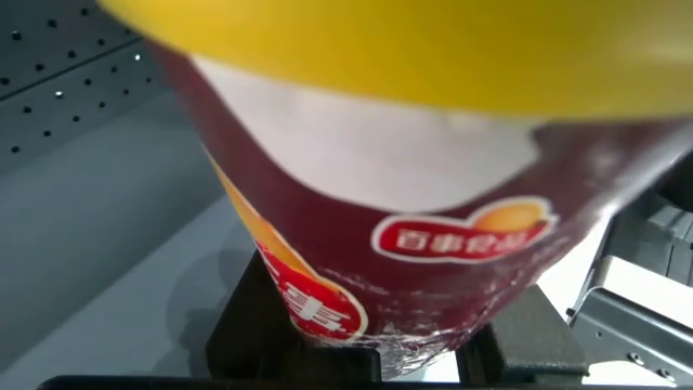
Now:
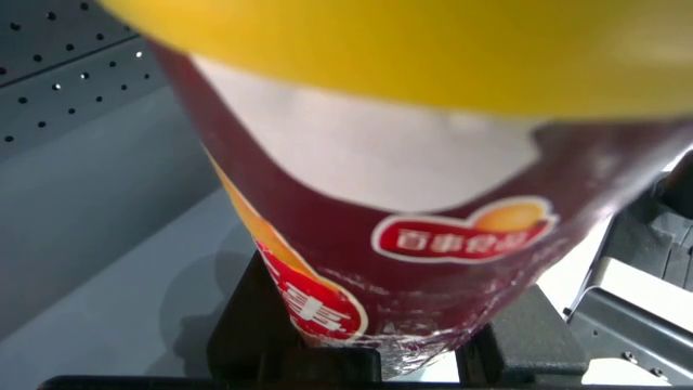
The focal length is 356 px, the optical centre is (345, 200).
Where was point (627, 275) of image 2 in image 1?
[630, 274]
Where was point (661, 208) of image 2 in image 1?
[661, 202]
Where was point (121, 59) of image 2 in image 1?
[123, 63]
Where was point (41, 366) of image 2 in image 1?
out of view
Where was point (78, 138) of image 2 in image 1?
[82, 145]
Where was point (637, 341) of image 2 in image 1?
[642, 342]
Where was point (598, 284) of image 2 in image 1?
[601, 284]
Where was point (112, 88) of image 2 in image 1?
[114, 93]
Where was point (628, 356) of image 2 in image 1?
[634, 358]
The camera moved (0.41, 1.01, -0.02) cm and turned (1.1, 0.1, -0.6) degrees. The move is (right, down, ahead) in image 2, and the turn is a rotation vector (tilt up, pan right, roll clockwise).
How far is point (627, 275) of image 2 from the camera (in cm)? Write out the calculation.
Match in image 1: (630, 274)
Lens distortion: small
Without the rotation = (630, 274) rotated by (-1.1, -0.1, 0.6) degrees = (629, 284)
Shift in y = 284 - 275 = 9 px, too small to triangulate
Depth: about 37.3 cm
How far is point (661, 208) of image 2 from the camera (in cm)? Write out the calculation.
Match in image 1: (661, 202)
Lens distortion: small
Without the rotation = (661, 202) rotated by (-1.1, -0.1, 0.6) degrees = (660, 212)
Shift in y = 212 - 208 = 4 px, too small to triangulate
Depth: about 42.6 cm
